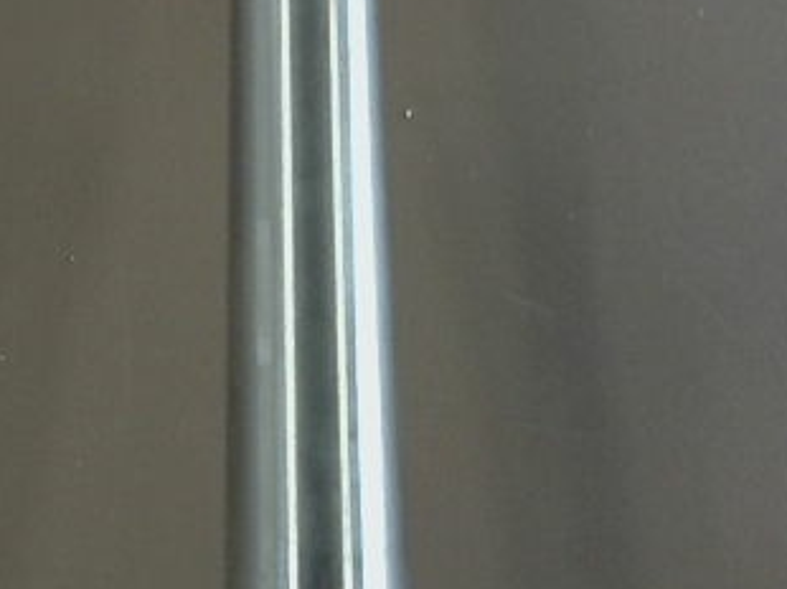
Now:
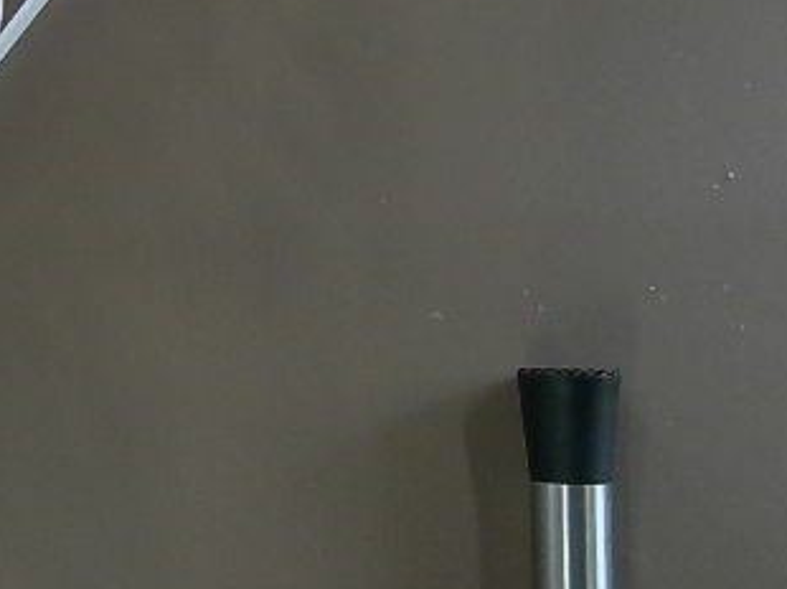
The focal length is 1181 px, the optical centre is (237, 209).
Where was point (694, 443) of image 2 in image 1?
[607, 227]
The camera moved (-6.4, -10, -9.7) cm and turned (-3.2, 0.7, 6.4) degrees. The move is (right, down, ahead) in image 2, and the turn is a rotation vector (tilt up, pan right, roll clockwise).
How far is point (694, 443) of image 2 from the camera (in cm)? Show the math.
Match in image 1: (607, 227)
Lens distortion: small
With the camera's turn undone = (607, 227) rotated by (3.2, -0.7, -6.4) degrees = (588, 121)
Shift in y = 121 - 443 = -322 px
Pixels from centre = 121 - 209 = -88 px
Depth = (focal length × move down - pixels from centre × move ahead) / shift = (1181 × (-10) - (-88) × (-9.7)) / (-322) = (-11810 - 853.6) / (-322) = -12663.6 / (-322) = 39.3 cm
